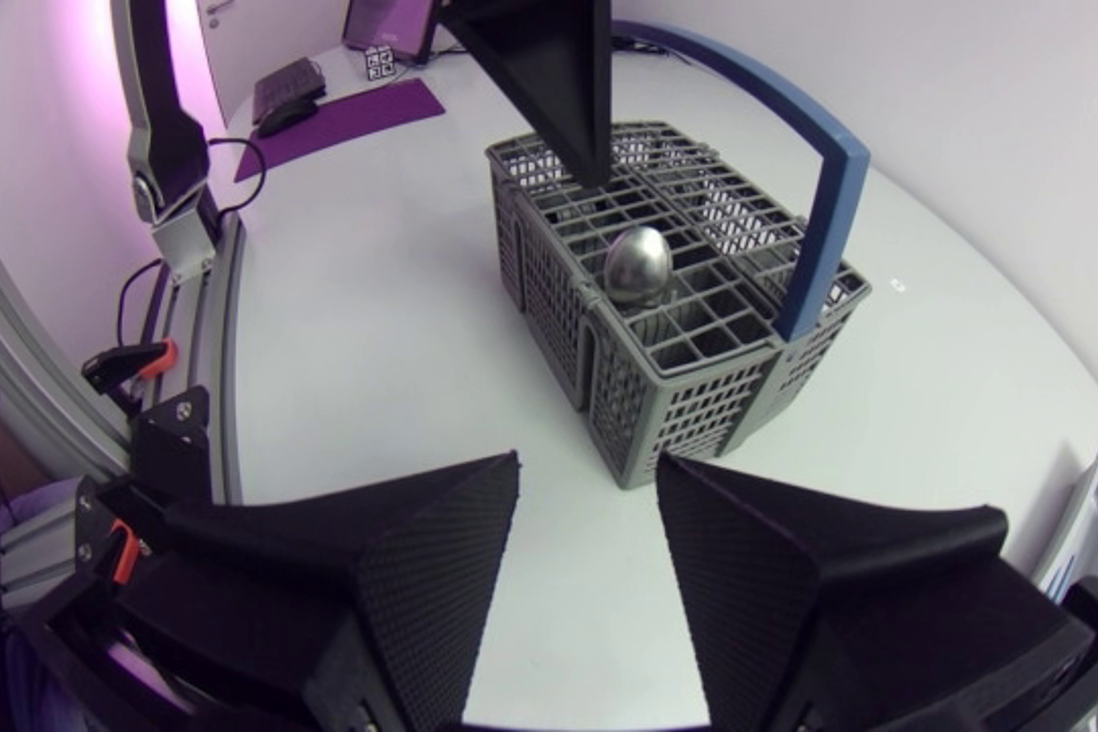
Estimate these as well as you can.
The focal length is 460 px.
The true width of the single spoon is 2.8 cm.
